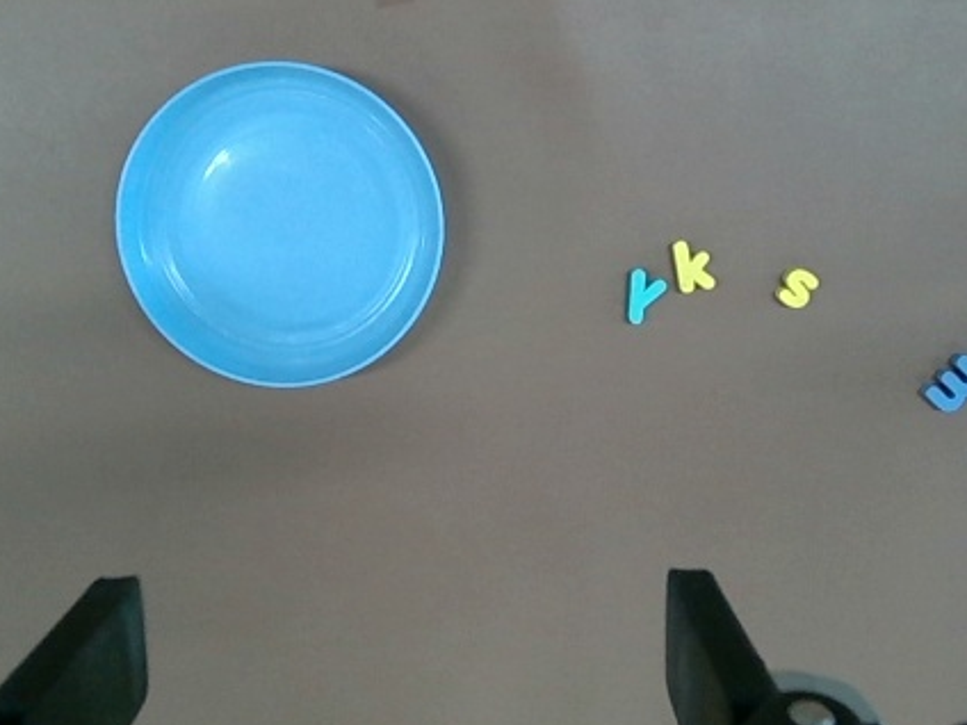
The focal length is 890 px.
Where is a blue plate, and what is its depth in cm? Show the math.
Pixel: (279, 222)
Endpoints: (117, 224), (443, 224)
Size in the image = 443 - 117 = 326 px
Actual size ≈ 19.8 cm
Distance from the camera = focal length × actual size / size in the image = 890 × 19.8 / 326 = 54.1 cm
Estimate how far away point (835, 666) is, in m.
0.602
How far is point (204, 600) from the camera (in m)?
0.595
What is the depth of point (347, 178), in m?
0.549
